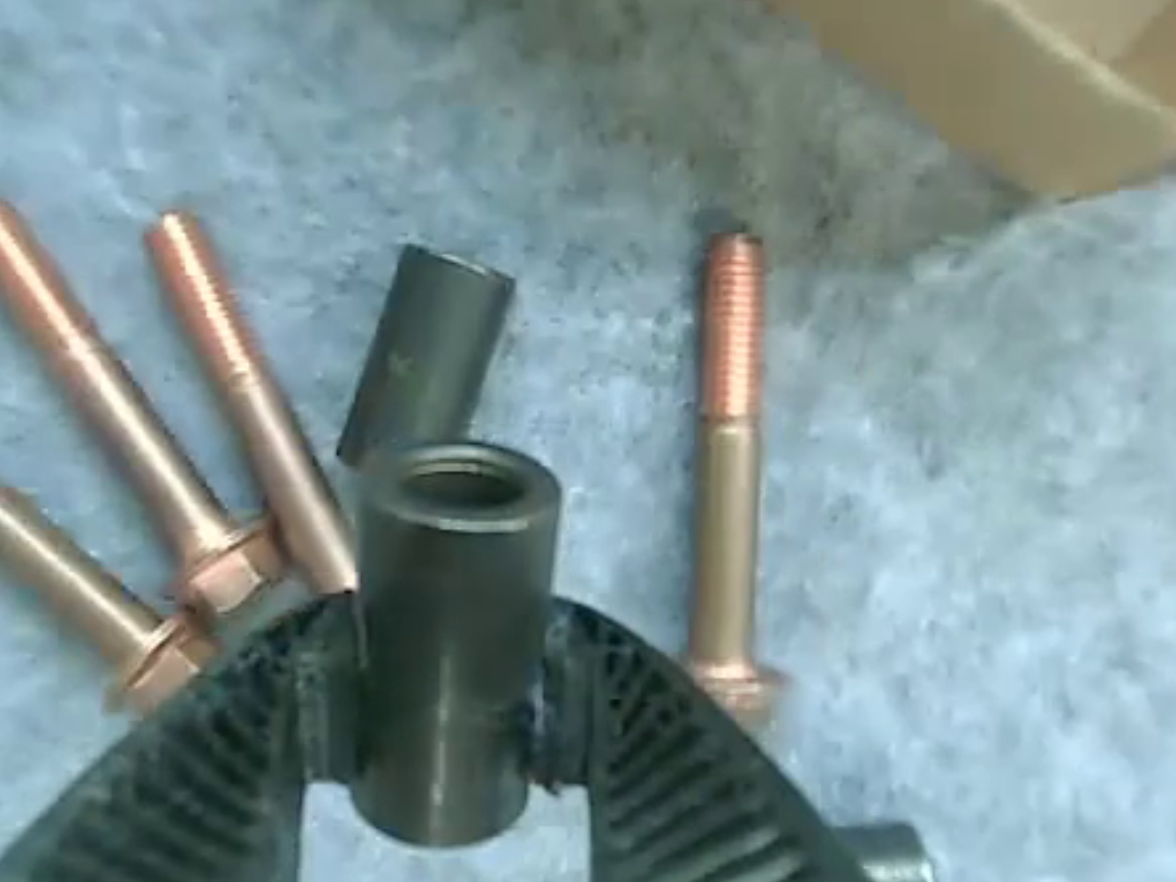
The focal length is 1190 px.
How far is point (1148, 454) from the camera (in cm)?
18.2
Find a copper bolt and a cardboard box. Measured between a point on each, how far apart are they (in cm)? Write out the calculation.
Copper bolt: at (226, 560), depth ≈ 18.3 cm
Cardboard box: at (1097, 3), depth ≈ 17.8 cm
Offset in the image plane ≈ 15.5 cm
Depth offset = 18.3 − 17.8 = 0.5 cm
Total distance = √(offset in the image plane² + depth offset²) = √(15.5² + 0.5²) = 15.5 cm
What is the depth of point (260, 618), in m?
0.19
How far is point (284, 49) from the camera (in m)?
0.19
